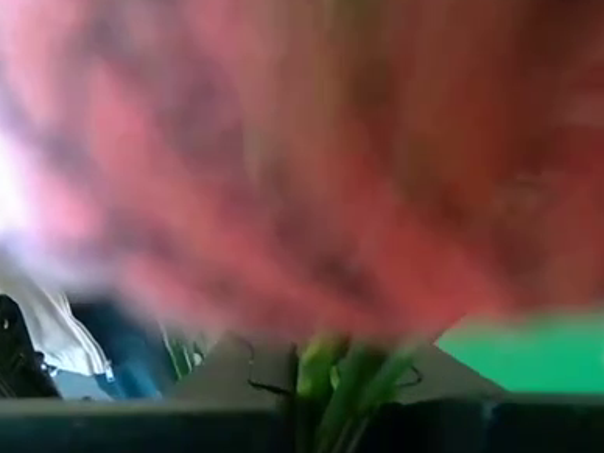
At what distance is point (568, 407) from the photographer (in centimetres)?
3.8

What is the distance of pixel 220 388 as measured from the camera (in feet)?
0.193

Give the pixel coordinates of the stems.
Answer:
(344, 396)

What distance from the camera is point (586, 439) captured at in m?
0.038

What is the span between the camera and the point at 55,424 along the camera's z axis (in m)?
0.033

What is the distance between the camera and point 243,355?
0.067 meters

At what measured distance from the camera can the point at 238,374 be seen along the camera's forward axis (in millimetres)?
62

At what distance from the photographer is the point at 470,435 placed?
1.73 inches
